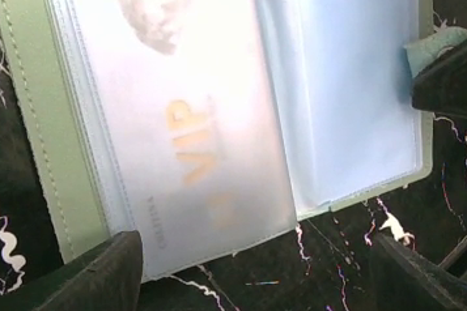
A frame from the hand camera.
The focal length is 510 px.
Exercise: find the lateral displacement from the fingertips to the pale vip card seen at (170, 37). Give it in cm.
left: 2.5
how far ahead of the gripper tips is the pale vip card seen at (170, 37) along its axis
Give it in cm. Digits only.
4.9
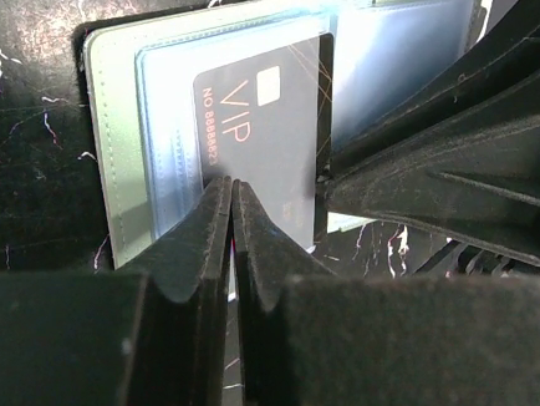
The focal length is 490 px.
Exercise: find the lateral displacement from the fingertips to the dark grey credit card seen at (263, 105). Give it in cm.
right: 1.0
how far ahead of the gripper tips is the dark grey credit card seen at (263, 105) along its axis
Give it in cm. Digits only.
2.1
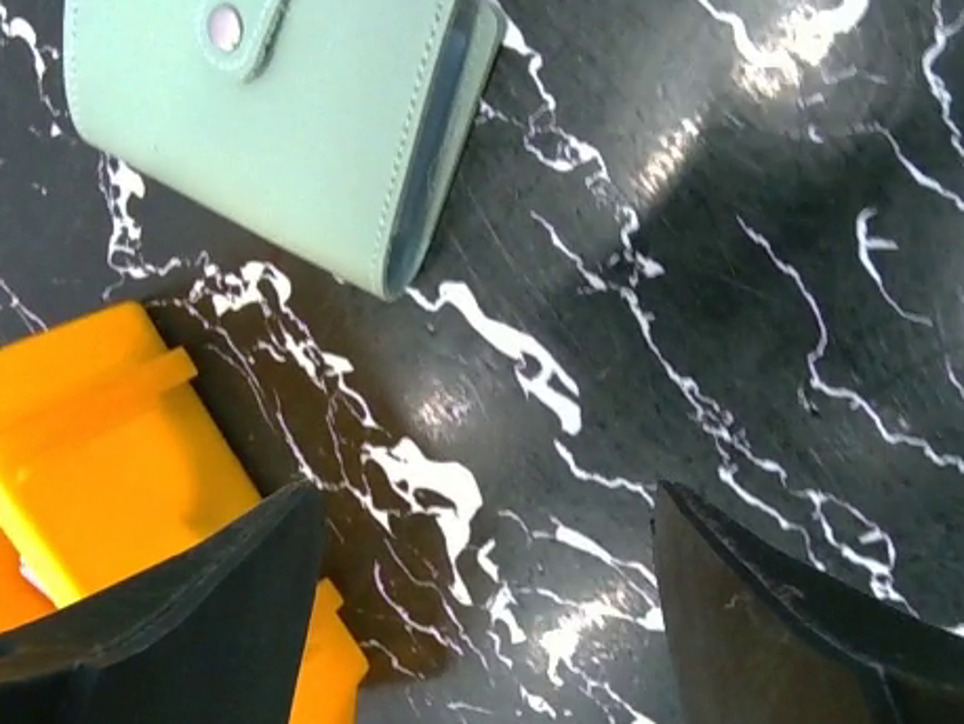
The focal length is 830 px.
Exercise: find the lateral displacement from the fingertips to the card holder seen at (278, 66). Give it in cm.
left: 4.9
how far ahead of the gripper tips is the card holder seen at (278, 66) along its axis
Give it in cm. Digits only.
10.2
